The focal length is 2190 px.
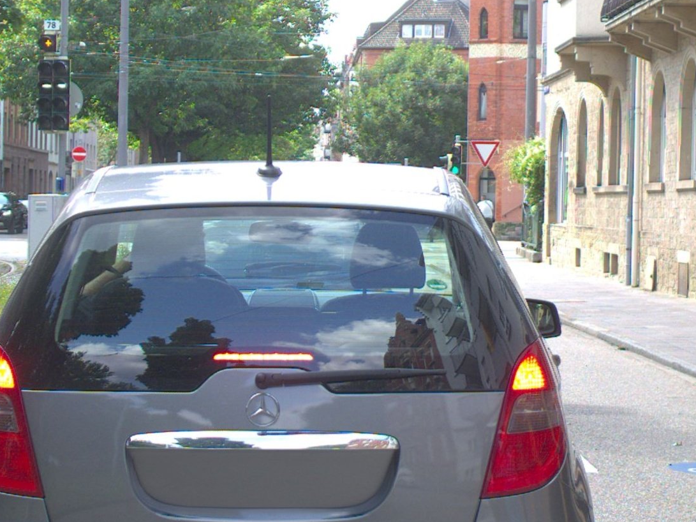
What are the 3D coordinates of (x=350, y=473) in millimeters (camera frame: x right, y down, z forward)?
(6, 529, 5499)

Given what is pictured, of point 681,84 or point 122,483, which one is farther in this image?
point 681,84

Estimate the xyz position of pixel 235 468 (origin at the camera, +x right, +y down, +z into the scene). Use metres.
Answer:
(-0.28, 0.51, 5.41)

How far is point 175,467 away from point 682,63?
3229 centimetres

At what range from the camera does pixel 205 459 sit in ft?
18.0

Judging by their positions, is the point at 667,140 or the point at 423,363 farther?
the point at 667,140

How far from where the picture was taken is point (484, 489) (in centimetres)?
554

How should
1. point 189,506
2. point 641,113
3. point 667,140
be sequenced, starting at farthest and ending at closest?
point 641,113 > point 667,140 > point 189,506

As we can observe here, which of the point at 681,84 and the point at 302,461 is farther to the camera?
the point at 681,84

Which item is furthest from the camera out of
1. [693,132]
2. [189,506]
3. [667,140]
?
[667,140]

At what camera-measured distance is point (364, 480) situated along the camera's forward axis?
5.48 m

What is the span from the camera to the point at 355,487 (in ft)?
18.2

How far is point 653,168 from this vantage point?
129 ft

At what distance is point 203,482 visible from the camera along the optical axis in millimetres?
5490

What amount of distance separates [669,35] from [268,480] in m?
30.9

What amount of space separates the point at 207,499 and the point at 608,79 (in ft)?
126

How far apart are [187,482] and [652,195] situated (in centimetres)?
3399

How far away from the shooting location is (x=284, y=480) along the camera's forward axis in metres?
5.49

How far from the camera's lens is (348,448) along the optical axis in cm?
550

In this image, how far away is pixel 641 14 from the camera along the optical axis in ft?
119

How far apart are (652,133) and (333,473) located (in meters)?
34.0

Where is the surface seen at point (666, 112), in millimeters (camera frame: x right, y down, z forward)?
(5659, -2612, 38711)

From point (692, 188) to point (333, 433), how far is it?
30.8m
